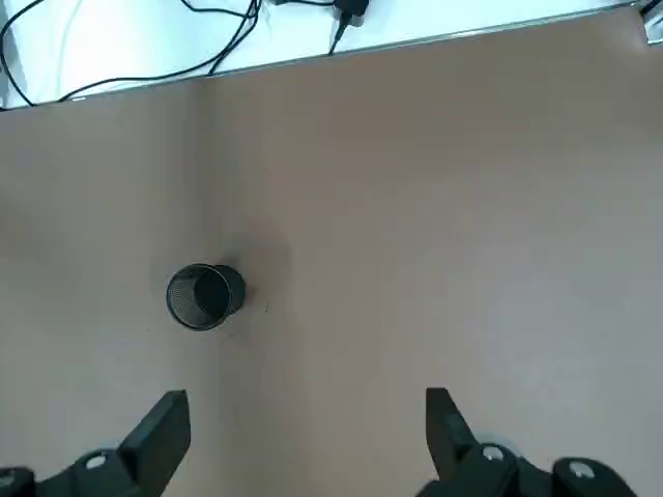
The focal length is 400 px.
Question: Camera distance of point (565, 181) (millimeters)?
Answer: 614 millimeters.

Question: Estimate the camera's range to point (197, 60). Measure in millimeters.
Answer: 642 millimeters.

Question: How far does point (8, 157) lie from the point of view of this shot (millimeters)?
Answer: 643 millimeters.

